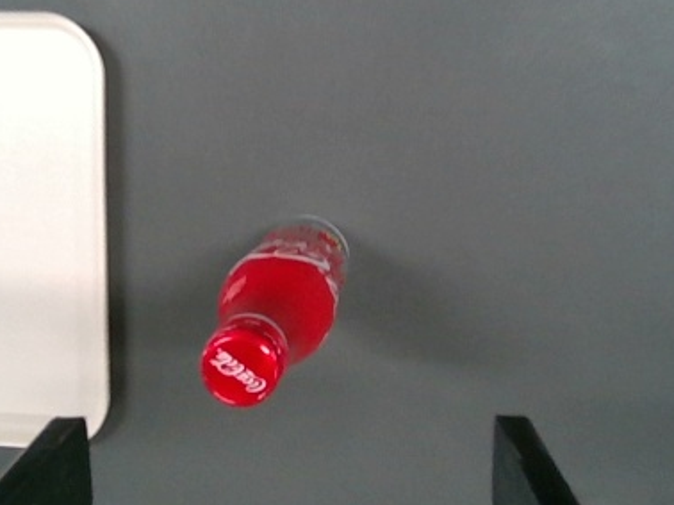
What's the distance from the claw tips to the bottle @ (277, 304)? No need to be exact.
=> 0.12 m
